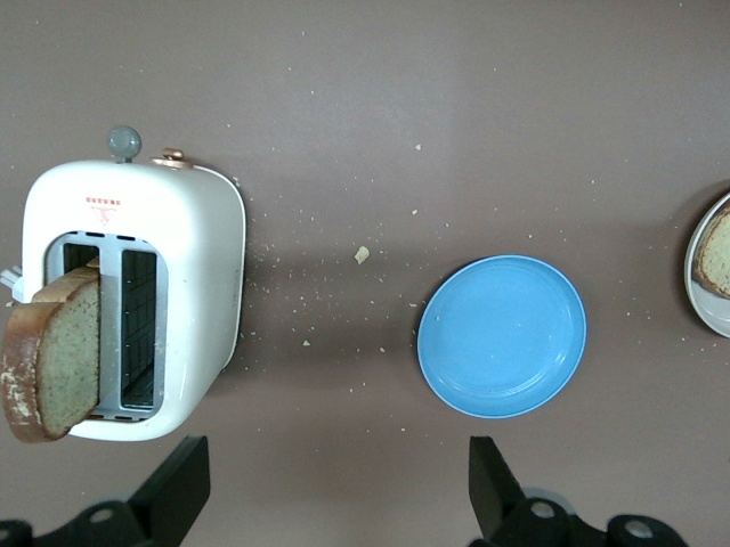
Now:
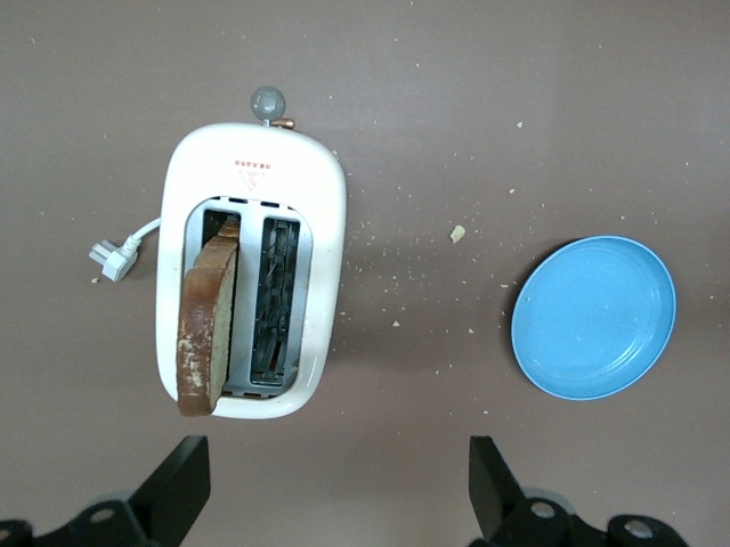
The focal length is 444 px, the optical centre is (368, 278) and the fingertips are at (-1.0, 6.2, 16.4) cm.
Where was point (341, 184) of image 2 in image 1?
[198, 215]
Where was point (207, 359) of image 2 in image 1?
[33, 390]
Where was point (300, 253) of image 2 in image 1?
[159, 283]
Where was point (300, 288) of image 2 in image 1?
[161, 317]
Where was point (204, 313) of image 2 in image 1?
[27, 347]
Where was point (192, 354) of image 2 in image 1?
[15, 386]
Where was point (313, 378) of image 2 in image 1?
[183, 402]
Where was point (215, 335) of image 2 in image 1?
[48, 366]
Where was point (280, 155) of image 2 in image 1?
[130, 191]
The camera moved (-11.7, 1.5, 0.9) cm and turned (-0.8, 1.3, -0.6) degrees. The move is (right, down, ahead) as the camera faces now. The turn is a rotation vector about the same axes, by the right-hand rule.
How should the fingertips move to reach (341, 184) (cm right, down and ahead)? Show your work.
Match in image 1: (198, 215)
Lens distortion: small
Corrected for the turn = (198, 215) rotated by (0.8, -1.3, 0.6) degrees = (187, 206)
Disparity in x = 187 - 341 = -154 px
Pixels from centre = 187 - 368 = -181 px
Depth = (focal length * move right - pixels from centre * move ahead) / disparity = (444 * (-11.7) - (-181) * 0.9) / (-154) = (-5194.8 - (-162.9)) / (-154) = -5031.9 / (-154) = 32.7 cm
Right of the camera = (x - centre x) * depth / focal length = (341 - 368) * 32.7 / 444 = -2.0 cm
Down from the camera = (y - centre y) * depth / focal length = (184 - 278) * 32.7 / 444 = -6.9 cm
Offset = (right, down, depth) - fingertips = (-2.0, -6.9, 32.7) - (-1.0, 6.2, 16.4) = (-1.0, -13.1, 16.3) cm
Between the fingers? no
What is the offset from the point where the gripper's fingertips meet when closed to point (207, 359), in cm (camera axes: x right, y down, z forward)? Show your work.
Match in image 1: (33, 390)
Lens distortion: small
Corrected for the turn = (33, 390) rotated by (0.8, -1.3, 0.6) degrees = (17, 382)
Disparity in x = 17 - 207 = -190 px
Pixels from centre = 17 - 368 = -351 px
Depth = (focal length * move right - pixels from centre * move ahead) / disparity = (444 * (-11.7) - (-351) * 0.9) / (-190) = (-5194.8 - (-315.9)) / (-190) = -4878.9 / (-190) = 25.7 cm
Right of the camera = (x - centre x) * depth / focal length = (207 - 368) * 25.7 / 444 = -9.3 cm
Down from the camera = (y - centre y) * depth / focal length = (359 - 278) * 25.7 / 444 = 4.7 cm
Offset = (right, down, depth) - fingertips = (-9.3, 4.7, 25.7) - (-1.0, 6.2, 16.4) = (-8.3, -1.5, 9.3) cm
Between the fingers? no
